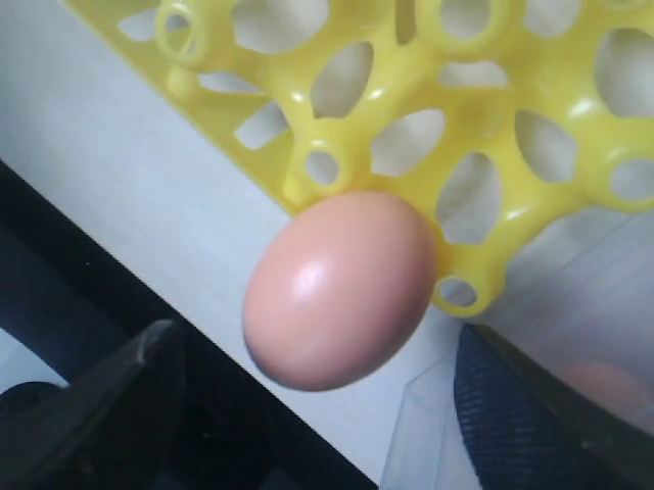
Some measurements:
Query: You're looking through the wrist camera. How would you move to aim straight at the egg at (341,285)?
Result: Right: 0.004 meters; up: 0.024 meters
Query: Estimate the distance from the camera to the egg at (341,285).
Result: 0.102 meters
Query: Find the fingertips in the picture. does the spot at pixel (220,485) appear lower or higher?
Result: Lower
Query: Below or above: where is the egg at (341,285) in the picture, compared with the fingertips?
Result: Above
